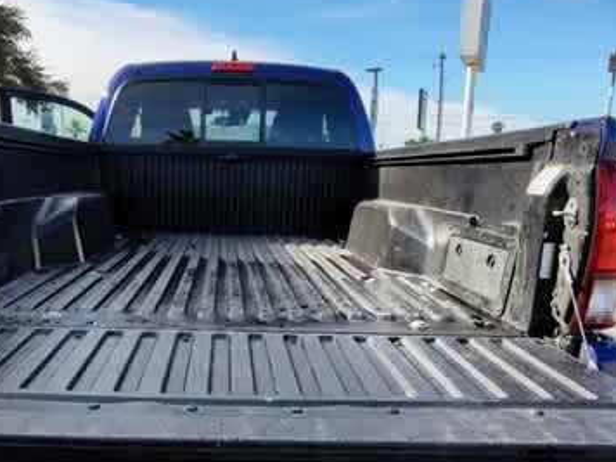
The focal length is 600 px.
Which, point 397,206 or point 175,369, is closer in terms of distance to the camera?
point 175,369

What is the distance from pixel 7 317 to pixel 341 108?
3530 mm

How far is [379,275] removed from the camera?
3328 millimetres

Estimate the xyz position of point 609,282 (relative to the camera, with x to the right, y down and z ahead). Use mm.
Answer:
(976, 177, 2083)

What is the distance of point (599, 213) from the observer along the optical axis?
202 centimetres

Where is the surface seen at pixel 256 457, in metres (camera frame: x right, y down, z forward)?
(-0.11, 0.51, 1.30)

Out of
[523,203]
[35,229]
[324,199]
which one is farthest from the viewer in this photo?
[324,199]

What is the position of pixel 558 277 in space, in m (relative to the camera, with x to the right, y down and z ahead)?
(0.85, 0.17, 2.17)

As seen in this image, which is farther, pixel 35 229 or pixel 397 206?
pixel 397 206

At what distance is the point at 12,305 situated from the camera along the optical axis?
2.27 meters

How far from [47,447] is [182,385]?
1.48ft

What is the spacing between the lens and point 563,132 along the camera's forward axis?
87.2 inches

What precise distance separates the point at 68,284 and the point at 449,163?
1990 mm

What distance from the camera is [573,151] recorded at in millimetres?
2134

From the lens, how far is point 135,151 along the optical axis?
4.60 metres

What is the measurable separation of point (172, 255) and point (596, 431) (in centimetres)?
277

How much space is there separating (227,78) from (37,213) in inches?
91.4

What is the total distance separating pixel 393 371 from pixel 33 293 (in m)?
1.62

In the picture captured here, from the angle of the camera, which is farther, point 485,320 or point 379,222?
point 379,222

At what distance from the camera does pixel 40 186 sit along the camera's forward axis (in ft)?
10.5

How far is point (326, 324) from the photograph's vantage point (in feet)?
7.70

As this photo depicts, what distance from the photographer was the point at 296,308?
258cm

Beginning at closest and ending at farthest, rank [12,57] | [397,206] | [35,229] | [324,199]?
[35,229] → [397,206] → [324,199] → [12,57]
